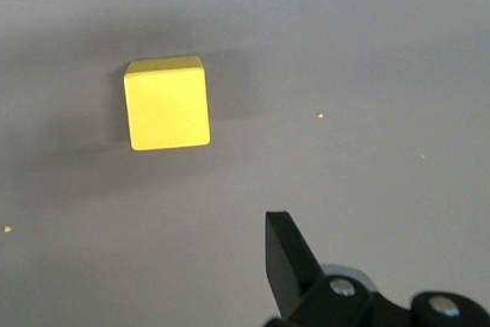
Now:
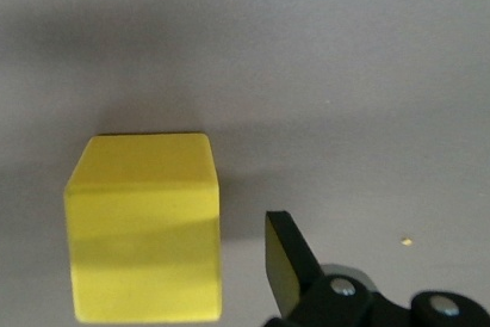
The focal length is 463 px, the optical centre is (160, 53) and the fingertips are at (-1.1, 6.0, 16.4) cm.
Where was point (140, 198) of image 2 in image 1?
[163, 77]
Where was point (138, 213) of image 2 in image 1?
[163, 86]
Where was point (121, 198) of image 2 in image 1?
[153, 78]
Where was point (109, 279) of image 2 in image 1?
[149, 124]
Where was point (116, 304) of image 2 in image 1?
[153, 138]
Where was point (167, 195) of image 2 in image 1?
[177, 74]
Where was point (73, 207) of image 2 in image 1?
[129, 84]
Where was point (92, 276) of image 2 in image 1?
[140, 123]
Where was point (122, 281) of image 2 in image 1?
[156, 124]
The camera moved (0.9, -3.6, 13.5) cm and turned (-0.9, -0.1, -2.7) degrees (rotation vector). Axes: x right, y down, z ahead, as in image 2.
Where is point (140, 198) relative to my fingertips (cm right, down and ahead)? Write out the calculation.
Match in image 1: (163, 77)
Lens distortion: small
Without the rotation = (163, 77) rotated by (0.9, 0.1, 2.7) degrees = (163, 70)
Shift in y = 70 - 198 = -128 px
Pixels from centre = 70 - 53 = 17 px
Depth = (focal length * move down - pixels from centre * move ahead) / shift = (463 * (-3.6) - 17 * 13.5) / (-128) = (-1666.8 - 229.5) / (-128) = -1896.3 / (-128) = 14.8 cm
Right of the camera = (x - centre x) * depth / focal length = (140 - 160) * 14.8 / 463 = -0.6 cm
Down from the camera = (y - centre y) * depth / focal length = (198 - 53) * 14.8 / 463 = 4.6 cm
Offset = (right, down, depth) - fingertips = (-0.6, 4.6, 14.8) - (-1.1, 6.0, 16.4) = (0.5, -1.4, -1.6) cm
If I closed now, would that point be between the fingertips? maybe
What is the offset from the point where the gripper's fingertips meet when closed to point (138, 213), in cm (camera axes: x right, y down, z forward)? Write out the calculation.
Match in image 1: (163, 86)
Lens distortion: small
Without the rotation = (163, 86) rotated by (0.9, 0.1, 2.7) degrees = (162, 79)
Shift in y = 79 - 213 = -134 px
Pixels from centre = 79 - 53 = 26 px
Depth = (focal length * move down - pixels from centre * move ahead) / shift = (463 * (-3.6) - 26 * 13.5) / (-134) = (-1666.8 - 351) / (-134) = -2017.8 / (-134) = 15.1 cm
Right of the camera = (x - centre x) * depth / focal length = (138 - 160) * 15.1 / 463 = -0.7 cm
Down from the camera = (y - centre y) * depth / focal length = (213 - 53) * 15.1 / 463 = 5.2 cm
Offset = (right, down, depth) - fingertips = (-0.7, 5.2, 15.1) - (-1.1, 6.0, 16.4) = (0.4, -0.8, -1.3) cm
If I closed now, would that point be between the fingertips? yes
